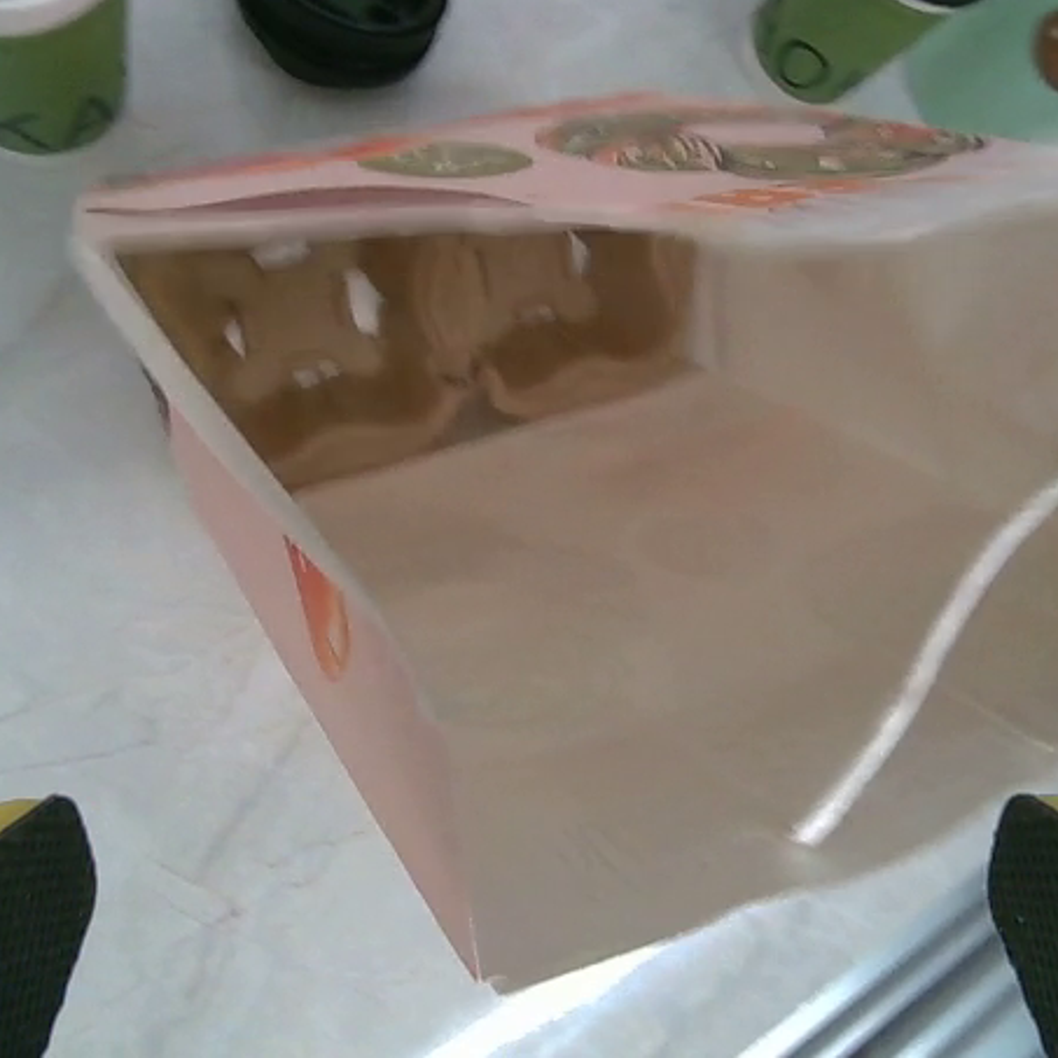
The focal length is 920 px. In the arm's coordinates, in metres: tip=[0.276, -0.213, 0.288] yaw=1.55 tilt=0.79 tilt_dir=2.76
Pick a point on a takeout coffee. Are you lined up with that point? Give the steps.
Takeout coffee: at (837, 19)
Going straight down, the gripper lands at: (291, 783)
Offset right in the picture ≈ 0.215 m
Offset up in the picture ≈ 0.335 m
Picture right, in the arm's axes = (cos(yaw), sin(yaw)) = (cos(1.55), sin(1.55)) = (0.021, 1.000)
Picture up, in the arm's axes = (-sin(yaw), cos(yaw)) = (-1.000, 0.021)
Move = offset right × picture right + offset up × picture up = 0.215 × (0.021, 1.000) + 0.335 × (-1.000, 0.021) = (-0.330, 0.222) m
Target = tip + move = (0.276, -0.213) + (-0.330, 0.222) = (-0.054, 0.009) m
Length of the move = √((-0.330)² + 0.222²) = 0.398 m
Lined up (within 0.02 m)? 0.398 ≥ 0.02, so no
